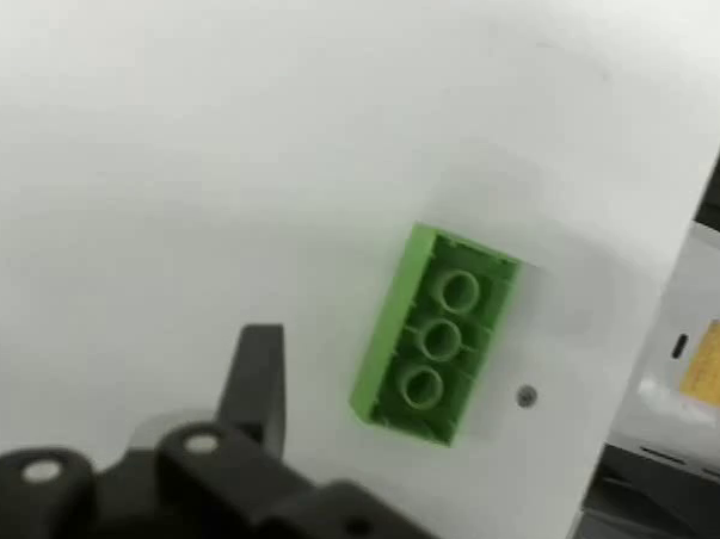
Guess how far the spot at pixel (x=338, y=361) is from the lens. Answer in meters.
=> About 0.287 m
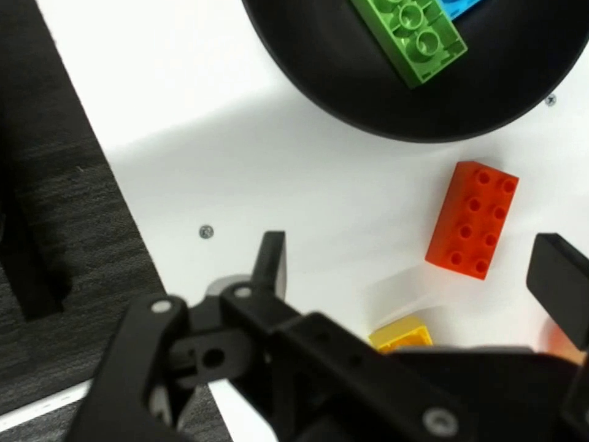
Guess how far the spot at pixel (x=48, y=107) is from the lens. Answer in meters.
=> About 0.981 m
